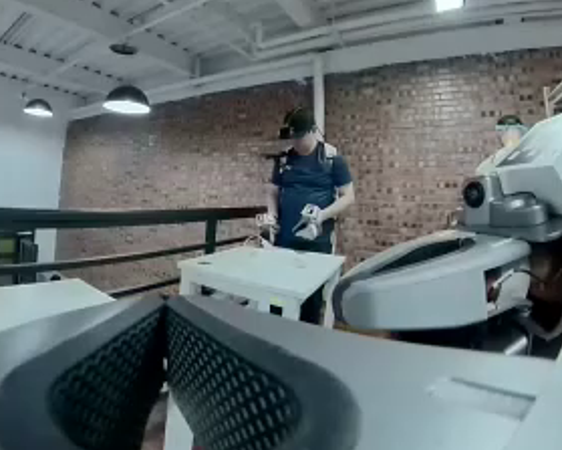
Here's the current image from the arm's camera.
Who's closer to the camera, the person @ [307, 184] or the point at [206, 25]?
person @ [307, 184]
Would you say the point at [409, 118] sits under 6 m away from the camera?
yes
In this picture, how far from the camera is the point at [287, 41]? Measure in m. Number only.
2.85
